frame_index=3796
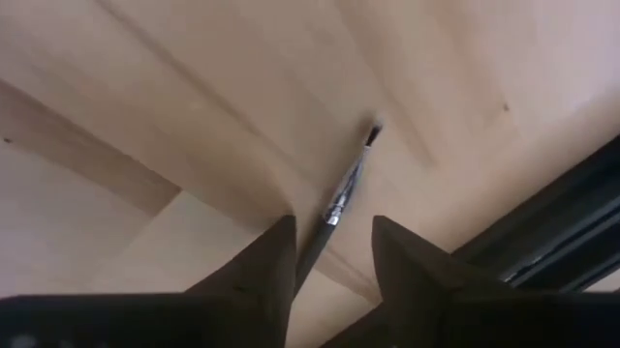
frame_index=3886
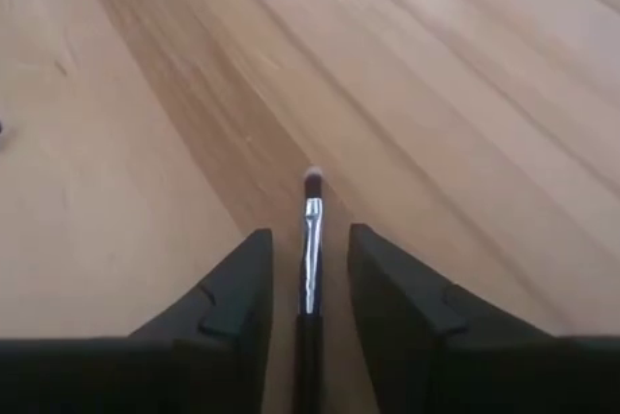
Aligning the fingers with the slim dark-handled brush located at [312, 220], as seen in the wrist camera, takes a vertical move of 0.6 inches up.
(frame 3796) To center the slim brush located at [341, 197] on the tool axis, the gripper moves 0.1 inches to the right and 0.3 inches up.
